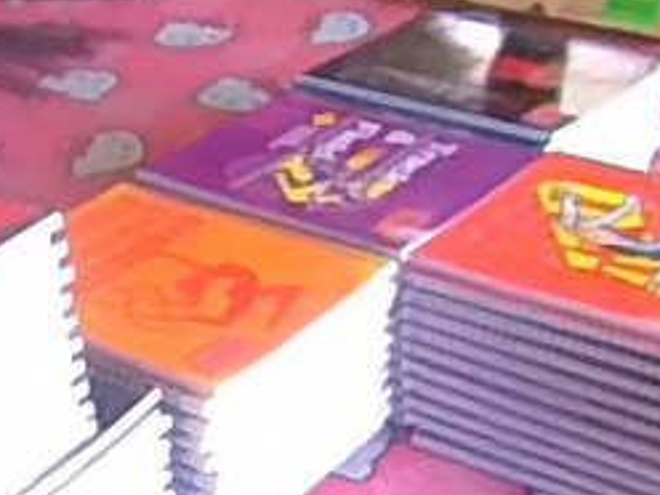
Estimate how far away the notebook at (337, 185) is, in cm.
89.5
